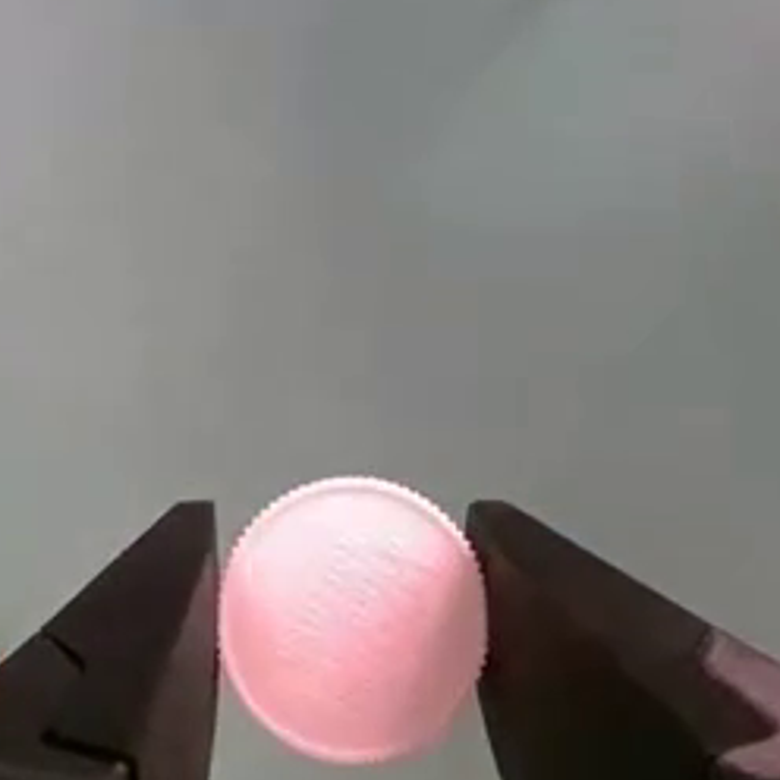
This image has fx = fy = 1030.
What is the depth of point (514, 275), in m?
0.33
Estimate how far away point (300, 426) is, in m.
0.33
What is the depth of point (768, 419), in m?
0.31
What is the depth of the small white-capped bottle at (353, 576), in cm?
9.7
